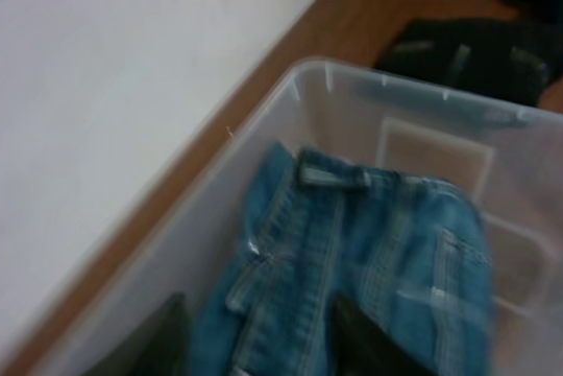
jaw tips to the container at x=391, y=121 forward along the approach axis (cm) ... 24.3
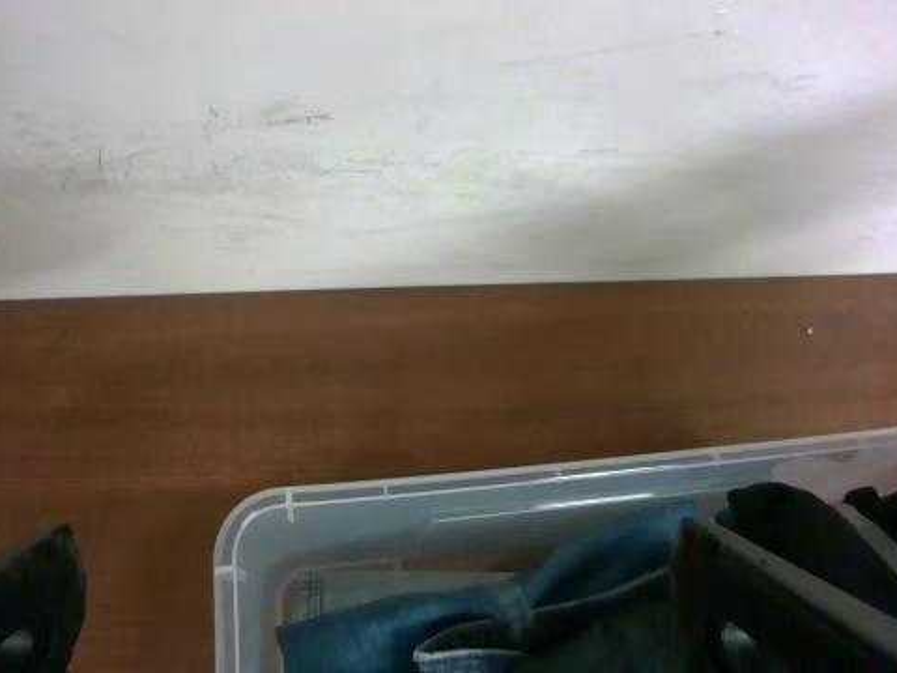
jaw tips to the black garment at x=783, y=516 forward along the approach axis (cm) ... 15.9
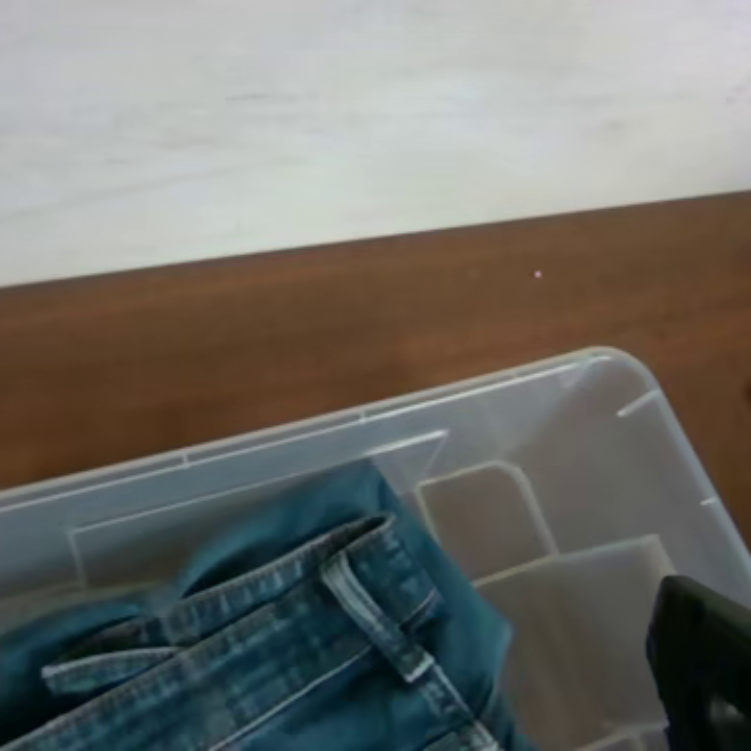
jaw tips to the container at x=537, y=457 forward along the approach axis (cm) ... 29.6
